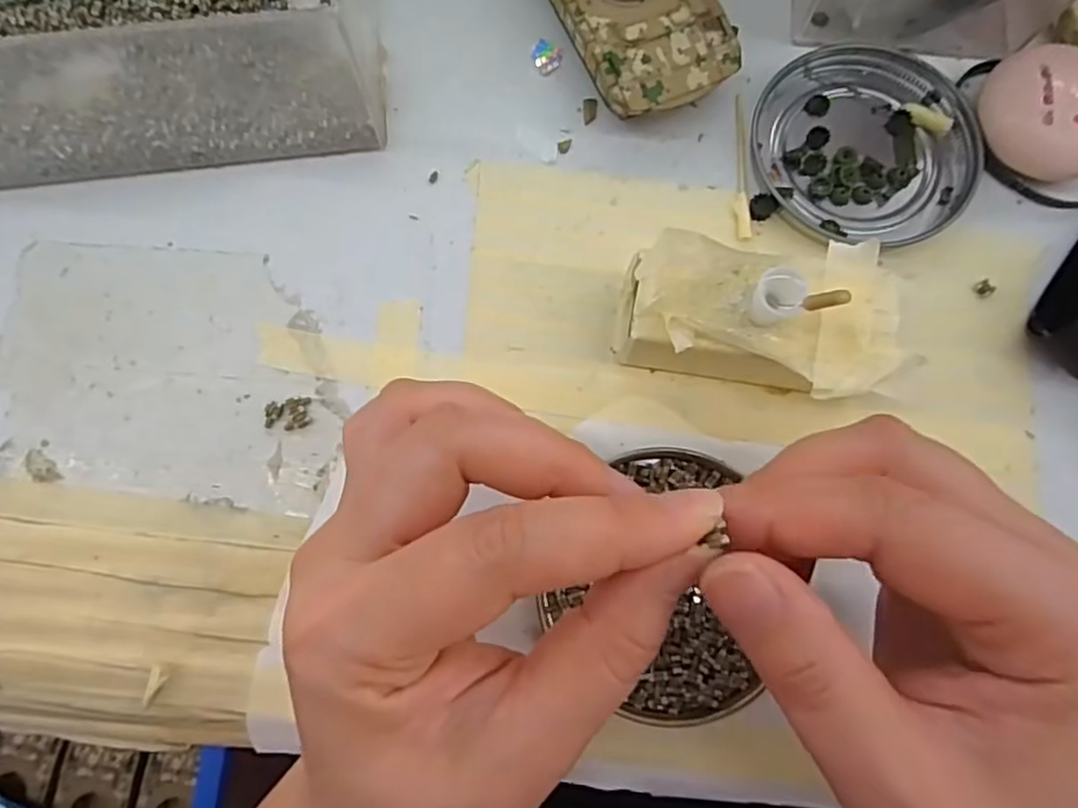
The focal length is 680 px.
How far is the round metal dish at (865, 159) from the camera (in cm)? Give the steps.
Opposite edges: (749, 146), (982, 146)
Physical span: about 8.5 cm
Span in the image = 982 - 749 = 233 px
Distance = focal length * physical span / span in the image = 680 * 8.5 / 233 = 24.8 cm
